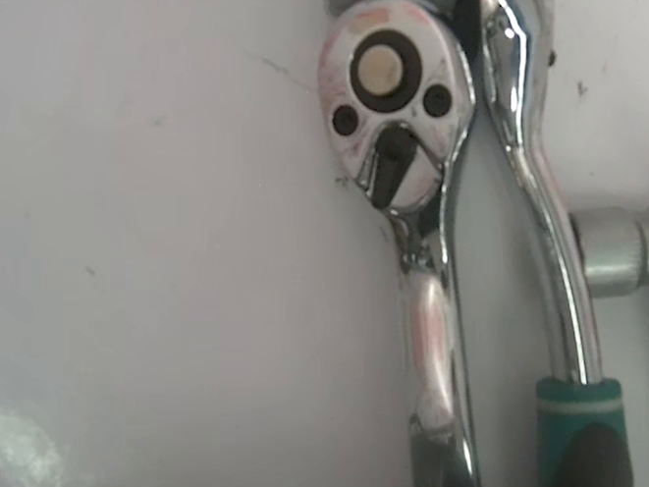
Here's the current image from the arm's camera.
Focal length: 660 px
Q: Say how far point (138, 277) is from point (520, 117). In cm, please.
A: approx 7.4 cm
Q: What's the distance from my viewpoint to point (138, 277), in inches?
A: Looks like 4.7 in.
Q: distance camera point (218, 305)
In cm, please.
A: Around 12.2 cm.
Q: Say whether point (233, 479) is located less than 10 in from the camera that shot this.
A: Yes.
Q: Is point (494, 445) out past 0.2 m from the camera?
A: No.
